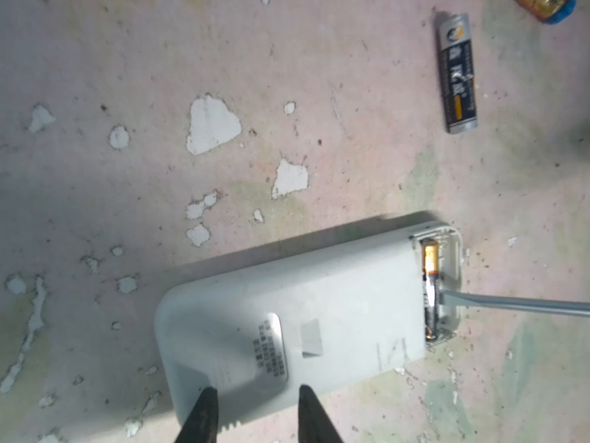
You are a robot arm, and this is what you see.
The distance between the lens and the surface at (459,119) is 13.4 cm.
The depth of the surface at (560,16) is 15.0 cm.
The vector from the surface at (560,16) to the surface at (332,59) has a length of 11.2 cm.
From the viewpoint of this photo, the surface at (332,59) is 11.6 cm away.
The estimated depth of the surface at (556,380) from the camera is 19.2 cm.
